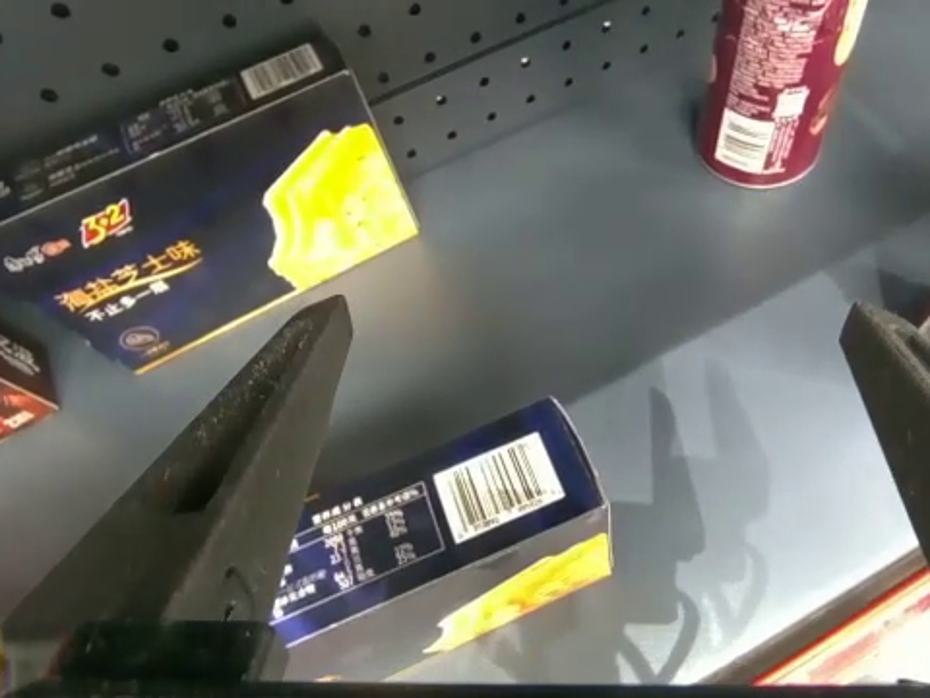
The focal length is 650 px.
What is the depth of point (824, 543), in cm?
25.1
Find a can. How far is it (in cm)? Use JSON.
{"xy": [785, 39], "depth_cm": 25.5}
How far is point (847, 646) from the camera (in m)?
0.234
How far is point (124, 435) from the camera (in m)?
0.301
